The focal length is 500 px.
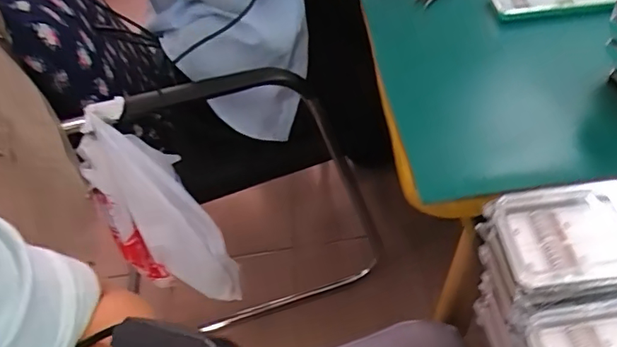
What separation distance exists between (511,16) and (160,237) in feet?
2.018

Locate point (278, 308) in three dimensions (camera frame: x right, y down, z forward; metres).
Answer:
(-0.068, 0.326, 1.216)

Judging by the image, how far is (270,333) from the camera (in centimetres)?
118.2

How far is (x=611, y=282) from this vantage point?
0.772 feet

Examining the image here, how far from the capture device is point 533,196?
0.901ft

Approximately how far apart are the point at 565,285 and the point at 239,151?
800 millimetres

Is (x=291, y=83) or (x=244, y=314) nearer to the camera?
(x=291, y=83)

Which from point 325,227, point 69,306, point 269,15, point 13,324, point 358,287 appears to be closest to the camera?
point 13,324

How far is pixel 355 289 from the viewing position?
1205 millimetres

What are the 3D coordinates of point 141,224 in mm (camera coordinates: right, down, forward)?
(-266, 83, 848)

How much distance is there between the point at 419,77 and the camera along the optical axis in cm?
77.9

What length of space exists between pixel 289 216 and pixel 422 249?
1.229 feet

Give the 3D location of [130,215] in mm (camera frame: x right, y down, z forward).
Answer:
(-282, 68, 847)

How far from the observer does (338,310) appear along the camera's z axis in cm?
119.2

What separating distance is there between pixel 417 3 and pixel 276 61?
358mm

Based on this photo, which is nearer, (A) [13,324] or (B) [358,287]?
(A) [13,324]

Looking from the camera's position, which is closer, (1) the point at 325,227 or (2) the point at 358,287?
(2) the point at 358,287

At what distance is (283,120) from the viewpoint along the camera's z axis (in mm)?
975

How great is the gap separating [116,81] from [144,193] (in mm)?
188

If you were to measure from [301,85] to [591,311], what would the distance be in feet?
2.187

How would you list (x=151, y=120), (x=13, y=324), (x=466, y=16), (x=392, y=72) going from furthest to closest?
(x=151, y=120), (x=392, y=72), (x=466, y=16), (x=13, y=324)

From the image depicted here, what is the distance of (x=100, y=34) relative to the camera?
934mm

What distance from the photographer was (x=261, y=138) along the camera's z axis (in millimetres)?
982
